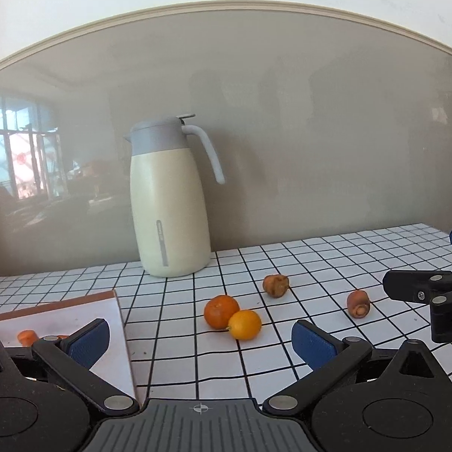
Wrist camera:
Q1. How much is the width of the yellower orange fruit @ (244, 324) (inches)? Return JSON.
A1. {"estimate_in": 1.5}

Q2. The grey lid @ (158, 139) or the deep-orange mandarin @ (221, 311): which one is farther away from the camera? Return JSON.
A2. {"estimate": "grey lid"}

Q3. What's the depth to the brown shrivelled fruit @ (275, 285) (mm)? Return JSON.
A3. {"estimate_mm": 367}

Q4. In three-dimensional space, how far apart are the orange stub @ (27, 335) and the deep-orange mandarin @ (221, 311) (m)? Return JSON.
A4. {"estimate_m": 0.245}

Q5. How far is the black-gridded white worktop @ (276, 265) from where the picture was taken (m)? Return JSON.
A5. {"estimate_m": 0.480}

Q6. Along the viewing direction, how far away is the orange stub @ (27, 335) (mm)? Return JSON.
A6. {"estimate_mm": 295}

